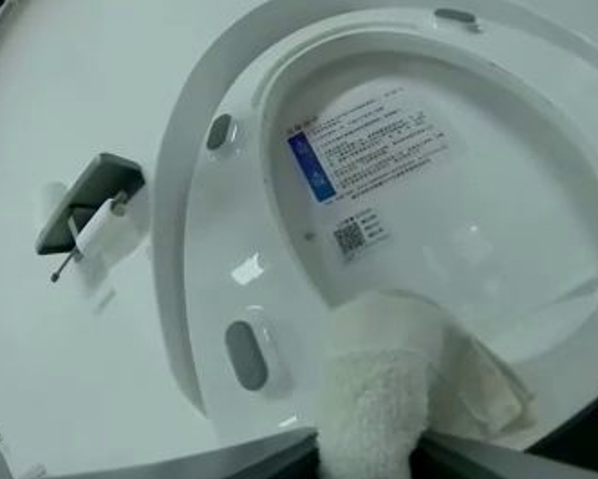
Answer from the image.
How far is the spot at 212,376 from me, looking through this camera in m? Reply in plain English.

It's 0.152 m away.

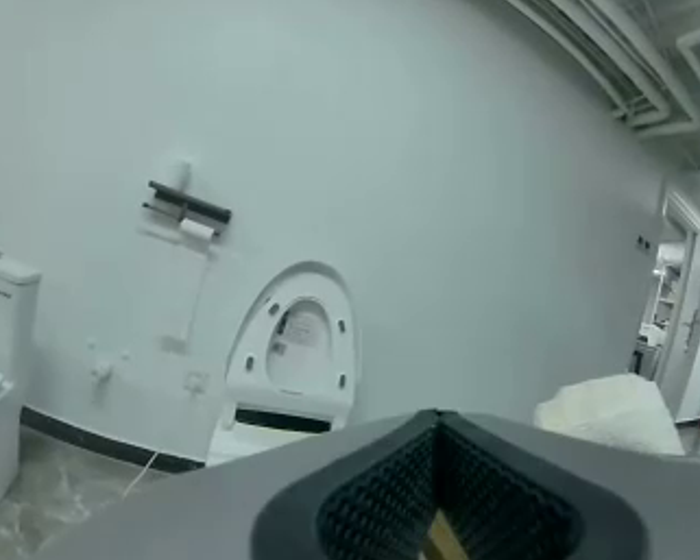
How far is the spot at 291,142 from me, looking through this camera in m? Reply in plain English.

It's 1.216 m away.

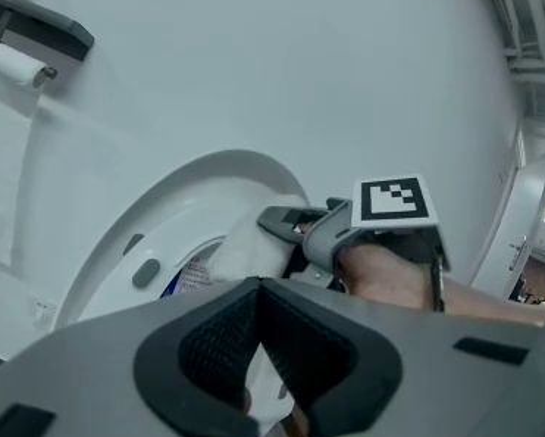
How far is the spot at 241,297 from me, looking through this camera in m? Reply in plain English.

It's 0.097 m away.

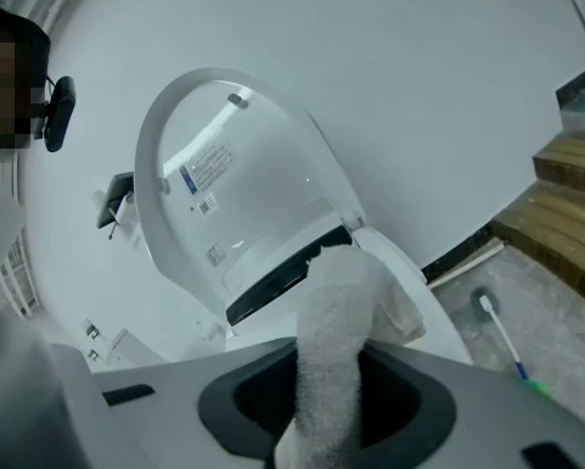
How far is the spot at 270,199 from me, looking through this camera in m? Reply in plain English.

It's 0.367 m away.

